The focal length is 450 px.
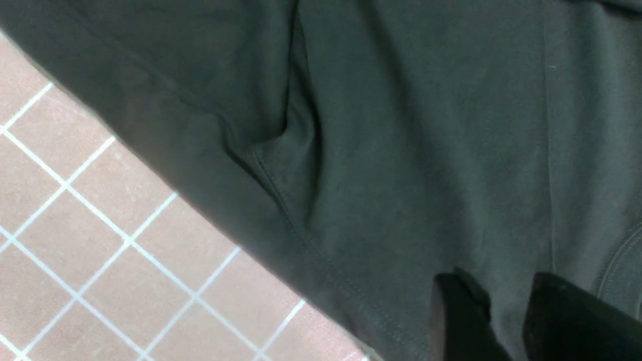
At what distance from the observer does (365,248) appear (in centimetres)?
26.7

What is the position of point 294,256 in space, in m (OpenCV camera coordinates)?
(-0.021, 0.039, 0.262)

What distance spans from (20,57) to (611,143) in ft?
1.20

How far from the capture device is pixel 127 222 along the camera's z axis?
25.9 cm

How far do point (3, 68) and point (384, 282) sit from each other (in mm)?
255

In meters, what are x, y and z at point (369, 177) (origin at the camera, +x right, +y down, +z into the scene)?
(0.023, -0.007, 0.273)

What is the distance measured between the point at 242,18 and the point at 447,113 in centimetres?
14.1

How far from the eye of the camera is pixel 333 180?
0.27 meters

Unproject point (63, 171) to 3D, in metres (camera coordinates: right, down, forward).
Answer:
(-0.151, -0.010, 0.259)

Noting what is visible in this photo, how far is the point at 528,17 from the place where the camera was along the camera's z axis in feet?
1.00

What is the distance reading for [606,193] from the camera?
288 millimetres

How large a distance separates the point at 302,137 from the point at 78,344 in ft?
0.55

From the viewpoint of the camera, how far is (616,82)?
0.994ft

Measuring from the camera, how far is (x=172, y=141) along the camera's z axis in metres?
0.26

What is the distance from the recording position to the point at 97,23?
0.27 metres

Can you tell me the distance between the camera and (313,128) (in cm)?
27.2

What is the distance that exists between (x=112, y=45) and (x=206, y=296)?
157 mm

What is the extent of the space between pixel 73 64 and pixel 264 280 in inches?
6.59
